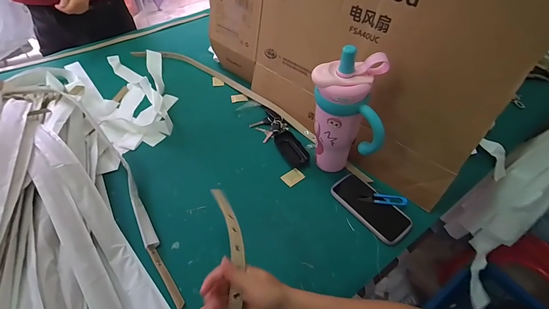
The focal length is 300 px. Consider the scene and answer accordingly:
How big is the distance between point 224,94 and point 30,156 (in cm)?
51.1

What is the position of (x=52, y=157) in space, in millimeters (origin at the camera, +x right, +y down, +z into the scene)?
(-459, 5, 612)

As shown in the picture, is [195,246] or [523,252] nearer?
[195,246]

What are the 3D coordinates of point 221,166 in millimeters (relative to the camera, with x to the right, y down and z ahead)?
(-132, 30, 738)

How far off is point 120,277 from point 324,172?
47.9 cm

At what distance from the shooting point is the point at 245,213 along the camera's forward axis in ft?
2.12

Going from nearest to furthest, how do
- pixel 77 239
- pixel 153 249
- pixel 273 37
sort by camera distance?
pixel 77 239
pixel 153 249
pixel 273 37

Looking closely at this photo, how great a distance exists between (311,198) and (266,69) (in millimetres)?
396

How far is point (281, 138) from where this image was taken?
0.79m

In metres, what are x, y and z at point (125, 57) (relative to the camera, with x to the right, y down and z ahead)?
(-0.548, -0.355, 1.086)

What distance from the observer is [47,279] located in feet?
1.46

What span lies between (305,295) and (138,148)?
582 mm

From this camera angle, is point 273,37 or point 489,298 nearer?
point 273,37

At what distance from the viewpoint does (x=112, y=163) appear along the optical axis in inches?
28.79

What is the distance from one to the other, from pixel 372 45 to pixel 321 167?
290mm

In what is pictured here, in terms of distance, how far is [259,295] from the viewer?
1.274 ft

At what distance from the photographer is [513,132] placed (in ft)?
3.27

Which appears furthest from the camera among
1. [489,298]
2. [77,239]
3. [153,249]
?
[489,298]

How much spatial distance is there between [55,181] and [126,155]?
0.614ft

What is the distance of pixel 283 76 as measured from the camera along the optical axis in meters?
0.81

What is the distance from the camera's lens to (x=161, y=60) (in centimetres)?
103.1

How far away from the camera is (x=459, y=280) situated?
110.5 cm

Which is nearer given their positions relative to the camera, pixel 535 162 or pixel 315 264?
pixel 315 264
